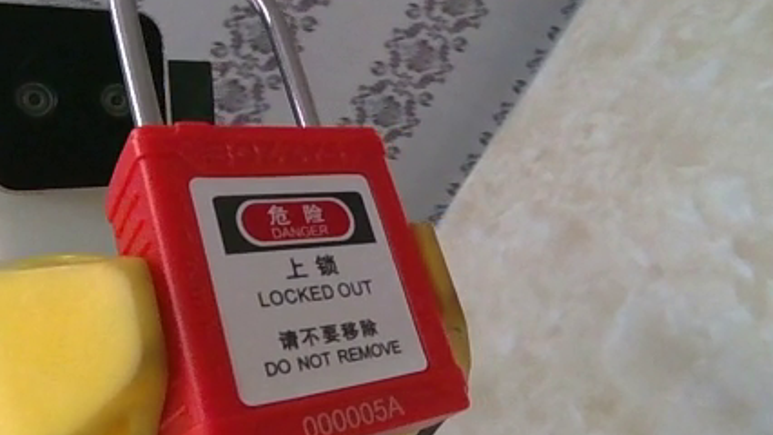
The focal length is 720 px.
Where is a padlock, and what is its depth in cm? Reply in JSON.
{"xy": [309, 348], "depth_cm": 9.0}
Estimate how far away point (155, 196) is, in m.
0.088
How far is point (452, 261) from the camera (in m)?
0.597
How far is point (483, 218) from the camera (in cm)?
58.5
